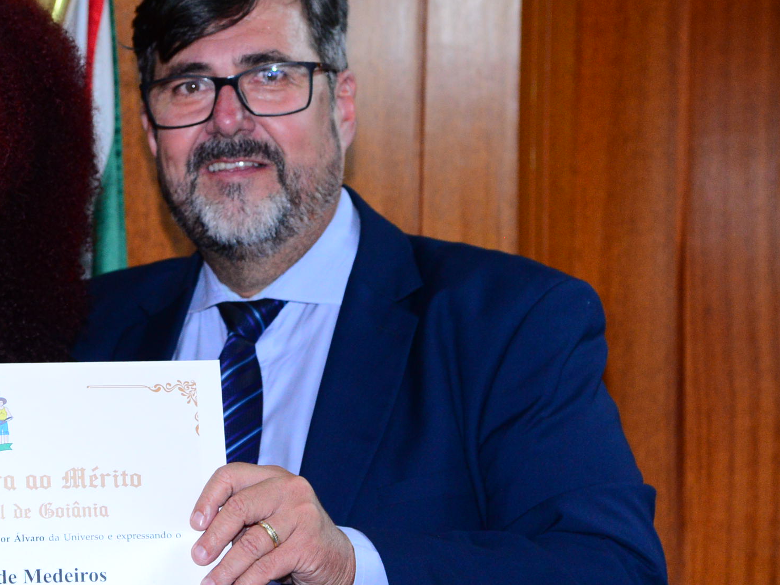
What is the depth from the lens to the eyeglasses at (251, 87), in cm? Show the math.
Edges: (145, 105), (312, 85)
Physical span across the view: about 13.5 cm
Span in the image = sqrt((312 - 145)^2 + (105 - 85)^2) = 168 px
Focal length: about 3290 px
Depth = focal length * physical span / span in the image = 3290 * 13.5 / 168 = 264.4 cm
